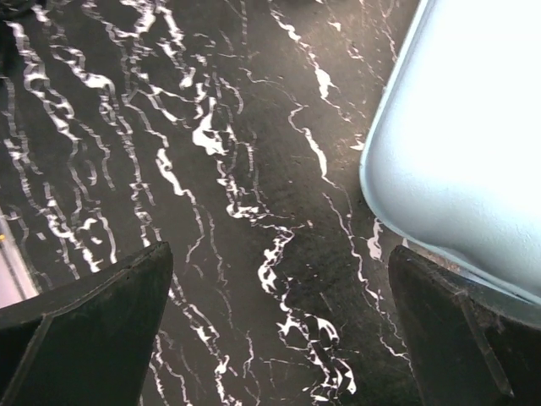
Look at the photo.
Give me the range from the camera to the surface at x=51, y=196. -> About 408 millimeters.
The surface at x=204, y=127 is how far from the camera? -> About 368 millimeters.
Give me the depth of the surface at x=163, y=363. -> About 383 millimeters.
